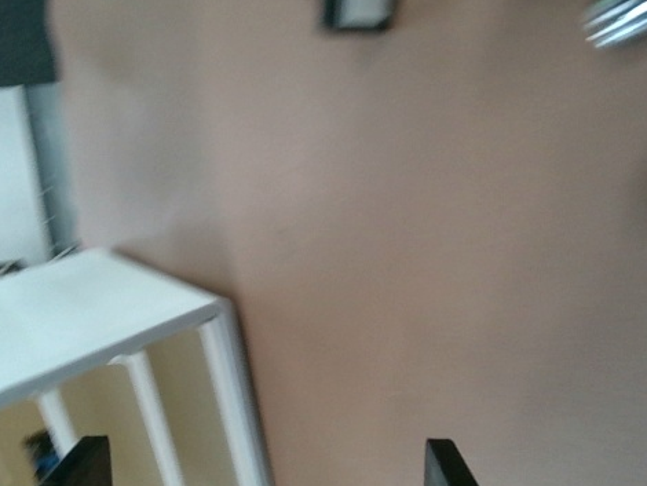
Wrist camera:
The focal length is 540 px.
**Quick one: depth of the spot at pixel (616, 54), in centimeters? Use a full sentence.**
In camera coordinates, the spot at pixel (616, 54) has a depth of 18.4 cm.

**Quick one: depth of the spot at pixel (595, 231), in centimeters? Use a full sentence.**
In camera coordinates, the spot at pixel (595, 231) has a depth of 20.5 cm.

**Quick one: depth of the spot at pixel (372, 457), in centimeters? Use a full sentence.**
In camera coordinates, the spot at pixel (372, 457) has a depth of 36.0 cm.

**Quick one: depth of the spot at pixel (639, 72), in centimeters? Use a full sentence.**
In camera coordinates, the spot at pixel (639, 72) has a depth of 18.0 cm.

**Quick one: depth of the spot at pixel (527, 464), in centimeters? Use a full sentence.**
In camera coordinates, the spot at pixel (527, 464) has a depth of 25.7 cm.

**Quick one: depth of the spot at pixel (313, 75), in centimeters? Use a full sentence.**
In camera coordinates, the spot at pixel (313, 75) has a depth of 30.5 cm.

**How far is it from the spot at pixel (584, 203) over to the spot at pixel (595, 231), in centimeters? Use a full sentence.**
The spot at pixel (584, 203) and the spot at pixel (595, 231) sit about 1.2 cm from each other.

